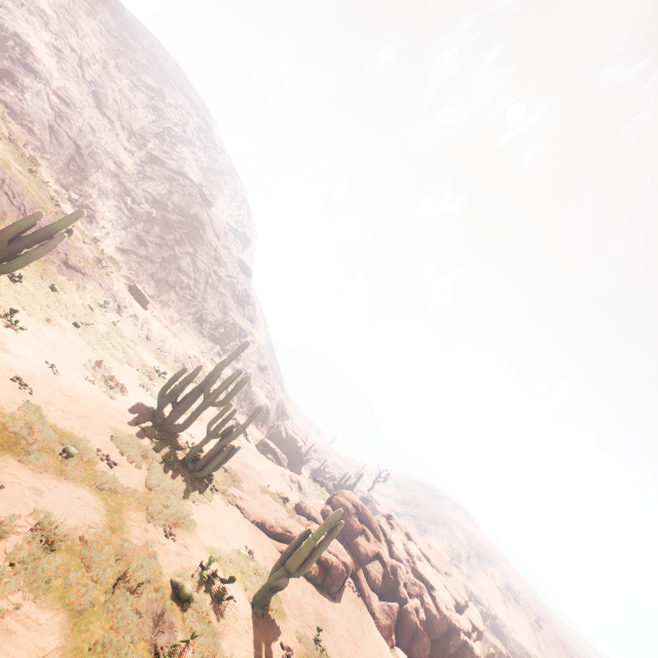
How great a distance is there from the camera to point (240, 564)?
1051cm

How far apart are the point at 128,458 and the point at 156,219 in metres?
44.1

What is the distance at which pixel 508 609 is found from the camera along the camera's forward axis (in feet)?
185

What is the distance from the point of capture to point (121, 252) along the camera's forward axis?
1463 inches

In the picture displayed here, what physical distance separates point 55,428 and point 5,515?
10.8 feet

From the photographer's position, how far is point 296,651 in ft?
31.1

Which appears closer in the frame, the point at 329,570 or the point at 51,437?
the point at 51,437

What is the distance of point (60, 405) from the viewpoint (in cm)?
962

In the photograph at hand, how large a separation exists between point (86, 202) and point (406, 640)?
1814 inches

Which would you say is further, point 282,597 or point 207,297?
point 207,297

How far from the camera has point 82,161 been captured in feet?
124

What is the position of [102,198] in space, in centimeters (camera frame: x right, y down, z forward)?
(-2657, -1524, 3856)

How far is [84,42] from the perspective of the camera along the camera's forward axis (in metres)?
50.7

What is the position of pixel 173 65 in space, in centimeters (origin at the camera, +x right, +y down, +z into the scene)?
(-3574, -6052, 7550)

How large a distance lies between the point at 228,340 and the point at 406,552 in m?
34.6

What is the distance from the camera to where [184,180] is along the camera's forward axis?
5875 centimetres

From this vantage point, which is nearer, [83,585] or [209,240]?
[83,585]

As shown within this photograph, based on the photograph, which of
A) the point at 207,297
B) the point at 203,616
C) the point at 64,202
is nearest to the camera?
the point at 203,616

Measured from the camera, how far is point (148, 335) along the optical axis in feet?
87.3

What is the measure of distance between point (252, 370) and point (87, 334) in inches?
1237

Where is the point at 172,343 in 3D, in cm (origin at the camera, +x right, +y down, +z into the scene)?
(-1392, 132, 2920)

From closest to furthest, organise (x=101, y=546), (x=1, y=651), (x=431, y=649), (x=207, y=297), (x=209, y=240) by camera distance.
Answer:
(x=1, y=651) → (x=101, y=546) → (x=431, y=649) → (x=207, y=297) → (x=209, y=240)

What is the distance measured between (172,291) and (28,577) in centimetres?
4108
